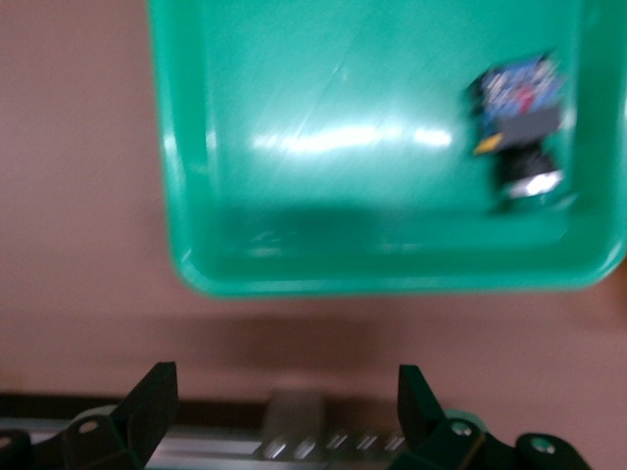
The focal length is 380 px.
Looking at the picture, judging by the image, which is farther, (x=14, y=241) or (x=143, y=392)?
(x=14, y=241)

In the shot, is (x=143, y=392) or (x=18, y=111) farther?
(x=18, y=111)

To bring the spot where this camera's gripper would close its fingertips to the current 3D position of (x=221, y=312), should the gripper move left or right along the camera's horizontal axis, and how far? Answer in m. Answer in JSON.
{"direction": "left", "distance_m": 0.050}

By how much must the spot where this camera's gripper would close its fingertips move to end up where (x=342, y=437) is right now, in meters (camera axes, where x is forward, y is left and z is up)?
(0.034, -0.025, -0.045)

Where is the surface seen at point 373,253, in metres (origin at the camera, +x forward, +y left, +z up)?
(0.229, -0.035, -0.010)

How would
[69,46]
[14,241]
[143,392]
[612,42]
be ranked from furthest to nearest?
[14,241]
[69,46]
[612,42]
[143,392]

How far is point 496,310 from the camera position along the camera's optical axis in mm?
235

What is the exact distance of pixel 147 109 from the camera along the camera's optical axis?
22.7 cm

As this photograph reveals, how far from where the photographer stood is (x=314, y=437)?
0.20 metres

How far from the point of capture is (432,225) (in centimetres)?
22.7

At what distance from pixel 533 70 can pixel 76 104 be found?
25.7 centimetres

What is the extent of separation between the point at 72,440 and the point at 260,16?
216 mm

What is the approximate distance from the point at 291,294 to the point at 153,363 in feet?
0.38

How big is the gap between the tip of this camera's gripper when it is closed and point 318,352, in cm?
8.3

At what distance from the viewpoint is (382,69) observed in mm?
214

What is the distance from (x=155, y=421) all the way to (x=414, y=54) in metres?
0.22

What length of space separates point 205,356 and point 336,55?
20.4cm

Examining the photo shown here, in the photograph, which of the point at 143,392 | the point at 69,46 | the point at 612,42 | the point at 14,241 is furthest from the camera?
the point at 14,241

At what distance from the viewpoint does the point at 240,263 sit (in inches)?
8.97

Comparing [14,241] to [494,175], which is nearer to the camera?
[494,175]

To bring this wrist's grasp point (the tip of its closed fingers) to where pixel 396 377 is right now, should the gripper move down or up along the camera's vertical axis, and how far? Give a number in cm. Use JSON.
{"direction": "down", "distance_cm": 3.2}

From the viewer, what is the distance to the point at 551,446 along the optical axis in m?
0.09

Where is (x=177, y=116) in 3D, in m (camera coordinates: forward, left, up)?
(0.207, 0.076, 0.066)

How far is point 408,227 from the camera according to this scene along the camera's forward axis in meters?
0.23

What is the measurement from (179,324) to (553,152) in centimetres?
25.2

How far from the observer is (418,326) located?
0.24 m

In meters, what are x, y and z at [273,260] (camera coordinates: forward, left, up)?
(0.228, 0.025, -0.015)
